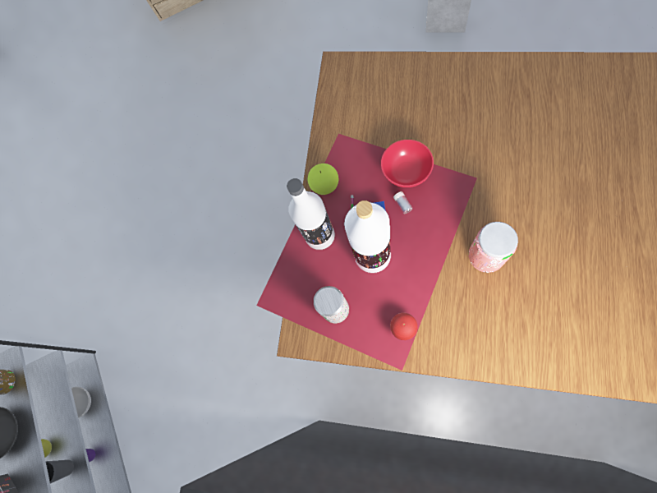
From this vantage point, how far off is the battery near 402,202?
around 109.9 centimeters
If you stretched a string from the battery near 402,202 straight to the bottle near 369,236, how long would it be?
around 28.6 centimeters
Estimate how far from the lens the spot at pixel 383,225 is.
around 85.2 centimeters
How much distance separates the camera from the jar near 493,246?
around 92.9 centimeters
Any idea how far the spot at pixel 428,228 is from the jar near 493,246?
around 19.9 centimeters
